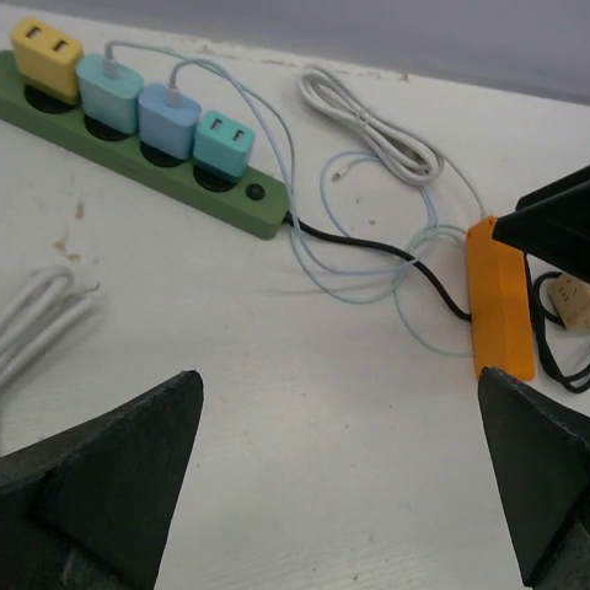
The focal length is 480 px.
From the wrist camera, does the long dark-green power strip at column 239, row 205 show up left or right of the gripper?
Left

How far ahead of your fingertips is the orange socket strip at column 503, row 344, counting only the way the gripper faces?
6.9 inches

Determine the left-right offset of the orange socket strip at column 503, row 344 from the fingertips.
Right by 5.2 inches

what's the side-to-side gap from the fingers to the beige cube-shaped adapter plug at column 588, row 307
Right by 9.3 inches

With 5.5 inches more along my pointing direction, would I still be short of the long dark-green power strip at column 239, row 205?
Yes

